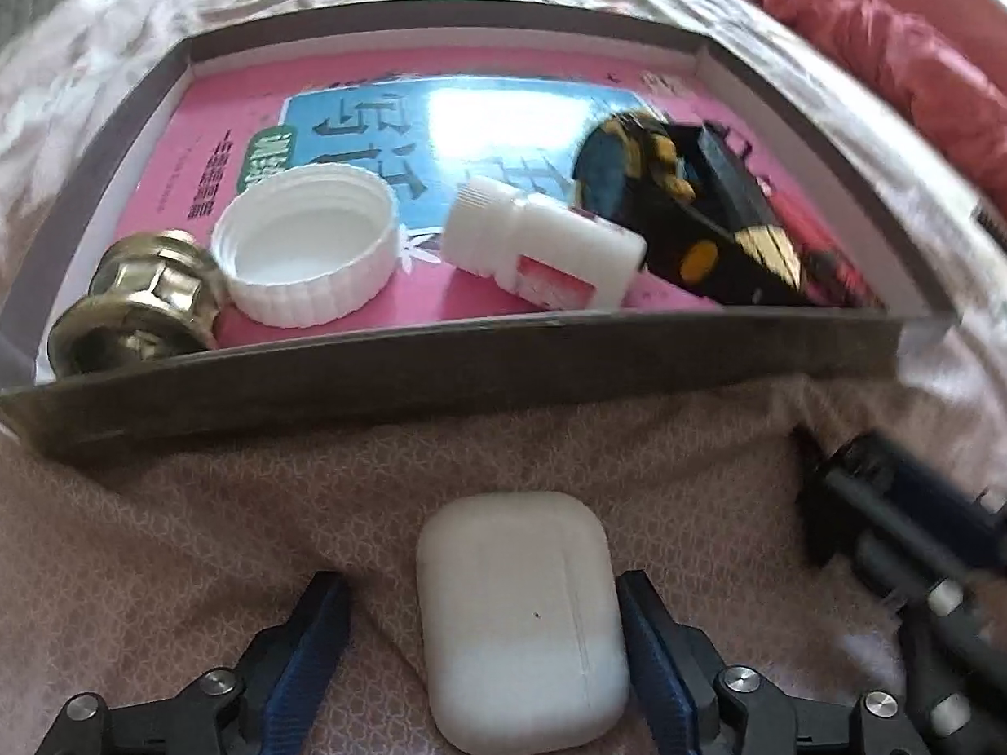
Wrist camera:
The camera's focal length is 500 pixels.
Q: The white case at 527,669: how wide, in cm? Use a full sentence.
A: The real width of the white case at 527,669 is roughly 4.0 cm.
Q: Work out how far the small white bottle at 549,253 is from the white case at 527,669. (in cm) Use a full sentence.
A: A string stretched from the small white bottle at 549,253 to the white case at 527,669 would measure 9.0 cm.
